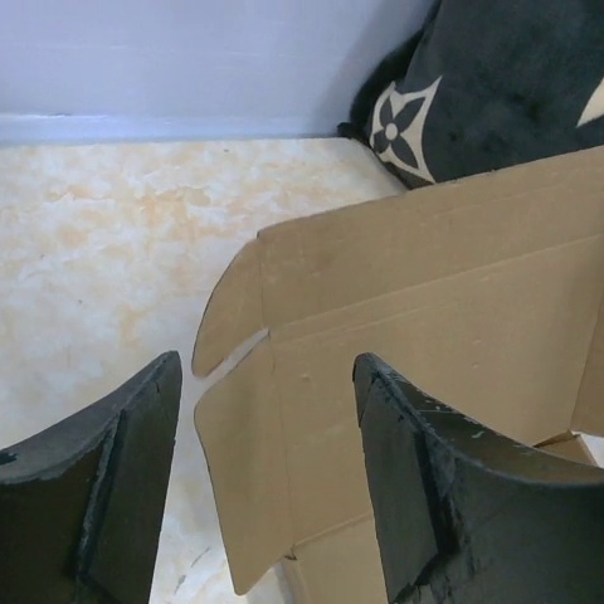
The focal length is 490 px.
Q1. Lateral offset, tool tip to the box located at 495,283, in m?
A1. right: 0.136

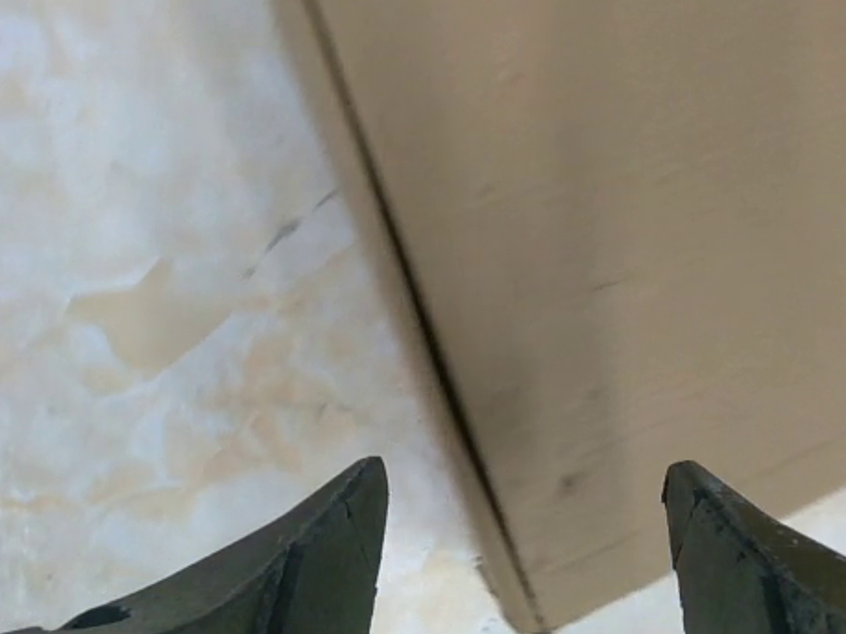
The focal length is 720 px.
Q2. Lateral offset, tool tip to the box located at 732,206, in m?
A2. right: 0.052

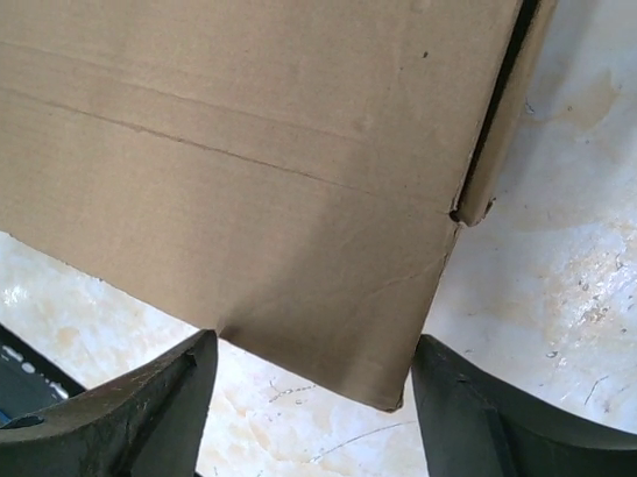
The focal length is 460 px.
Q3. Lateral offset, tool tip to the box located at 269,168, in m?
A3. left: 0.011

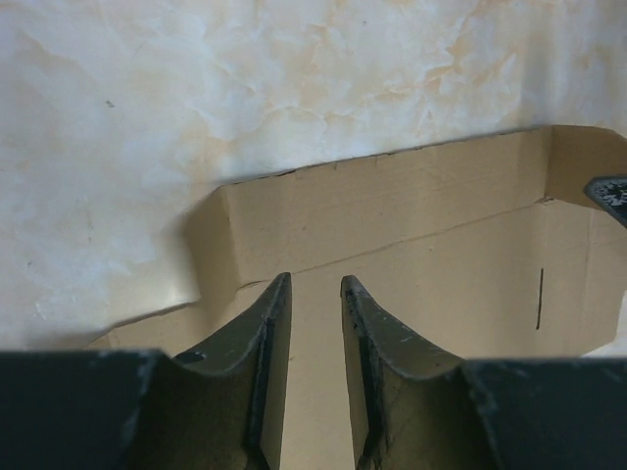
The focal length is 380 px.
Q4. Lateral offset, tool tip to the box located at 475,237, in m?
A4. right: 0.115

